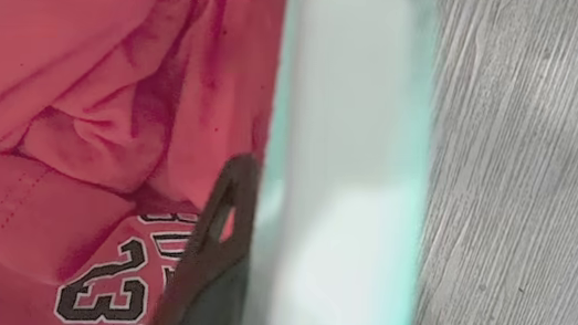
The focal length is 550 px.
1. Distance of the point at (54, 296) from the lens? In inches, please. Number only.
7.6
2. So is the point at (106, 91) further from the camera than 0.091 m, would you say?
Yep.
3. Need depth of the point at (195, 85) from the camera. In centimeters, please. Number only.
19.5
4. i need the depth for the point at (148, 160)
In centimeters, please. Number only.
20.2
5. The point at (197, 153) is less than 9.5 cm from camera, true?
Nope.
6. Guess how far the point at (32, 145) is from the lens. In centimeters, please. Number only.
19.0
